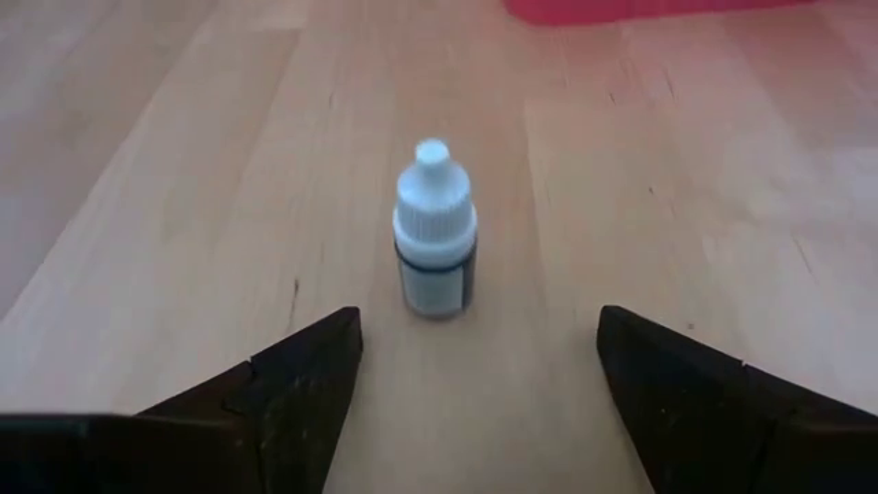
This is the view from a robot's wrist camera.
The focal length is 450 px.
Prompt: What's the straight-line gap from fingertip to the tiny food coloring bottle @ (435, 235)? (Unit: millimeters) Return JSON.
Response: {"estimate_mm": 33}

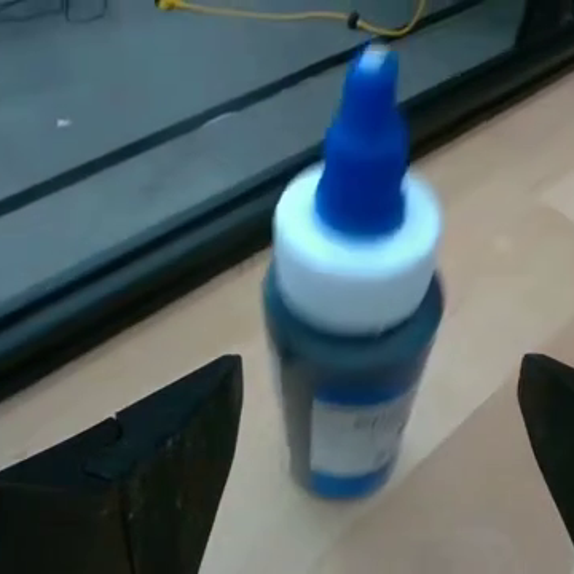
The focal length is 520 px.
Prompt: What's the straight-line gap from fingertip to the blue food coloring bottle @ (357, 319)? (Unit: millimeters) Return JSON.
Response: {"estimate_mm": 31}

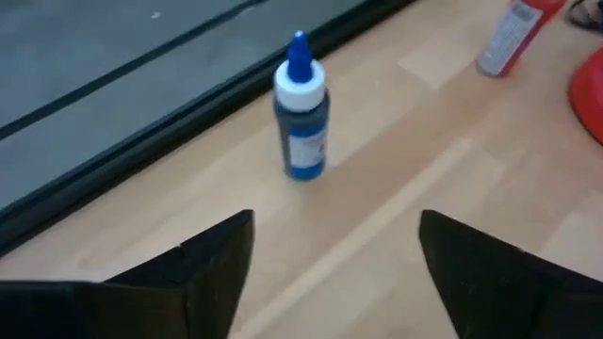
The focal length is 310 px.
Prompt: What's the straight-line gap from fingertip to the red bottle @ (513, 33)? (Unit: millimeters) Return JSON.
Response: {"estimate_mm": 250}

